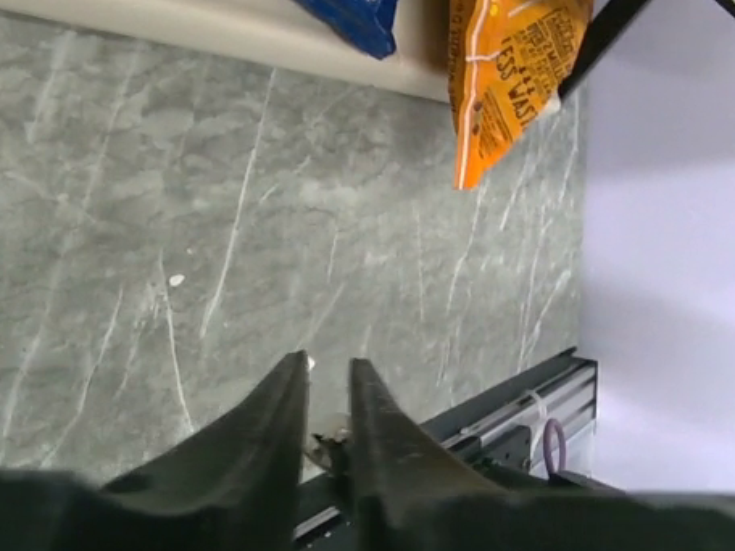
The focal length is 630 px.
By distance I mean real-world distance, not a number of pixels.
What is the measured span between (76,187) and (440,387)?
31.9cm

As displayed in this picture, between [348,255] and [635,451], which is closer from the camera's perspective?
[348,255]

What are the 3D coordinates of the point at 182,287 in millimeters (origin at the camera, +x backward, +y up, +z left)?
(-301, -6, 89)

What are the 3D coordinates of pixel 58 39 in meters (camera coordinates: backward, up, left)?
(-0.247, 0.093, 0.122)

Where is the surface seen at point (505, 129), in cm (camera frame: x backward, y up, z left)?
(-40.0, 9.1, -8.6)

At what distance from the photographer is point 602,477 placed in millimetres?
764

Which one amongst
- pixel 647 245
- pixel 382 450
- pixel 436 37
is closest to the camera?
pixel 382 450

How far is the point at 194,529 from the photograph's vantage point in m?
0.05

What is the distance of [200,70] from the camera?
29.9 cm

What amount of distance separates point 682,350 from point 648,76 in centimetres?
29.4

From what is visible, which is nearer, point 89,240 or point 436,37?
point 89,240

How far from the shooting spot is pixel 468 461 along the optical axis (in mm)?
525

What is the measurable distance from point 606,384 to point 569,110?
323mm

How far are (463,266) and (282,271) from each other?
0.20 metres

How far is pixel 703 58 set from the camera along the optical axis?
63.5cm

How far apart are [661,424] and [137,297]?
24.89 inches

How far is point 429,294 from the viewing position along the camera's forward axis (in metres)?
0.47

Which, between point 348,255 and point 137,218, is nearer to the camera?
point 137,218

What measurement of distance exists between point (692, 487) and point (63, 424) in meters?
0.68

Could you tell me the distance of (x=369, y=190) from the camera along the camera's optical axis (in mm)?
404

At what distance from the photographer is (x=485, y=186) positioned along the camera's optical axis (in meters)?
0.52

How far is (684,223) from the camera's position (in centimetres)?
66.7

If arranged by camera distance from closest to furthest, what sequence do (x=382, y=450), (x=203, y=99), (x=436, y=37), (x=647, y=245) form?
1. (x=382, y=450)
2. (x=203, y=99)
3. (x=436, y=37)
4. (x=647, y=245)
